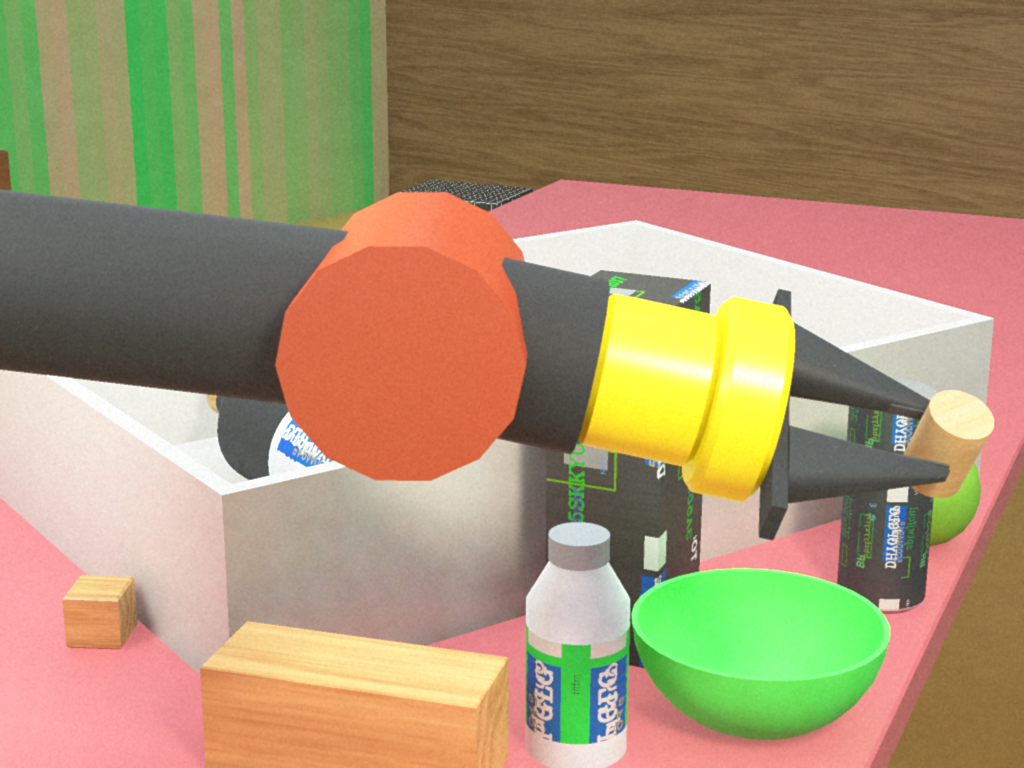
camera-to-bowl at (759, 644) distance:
0.931 m
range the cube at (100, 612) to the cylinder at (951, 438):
0.520 m
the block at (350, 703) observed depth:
0.798 m
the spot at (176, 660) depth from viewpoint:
0.946 m
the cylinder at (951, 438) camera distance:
0.636 m
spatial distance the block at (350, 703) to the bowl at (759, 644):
0.252 m
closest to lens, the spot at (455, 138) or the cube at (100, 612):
The cube at (100, 612)
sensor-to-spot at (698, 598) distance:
0.932 m
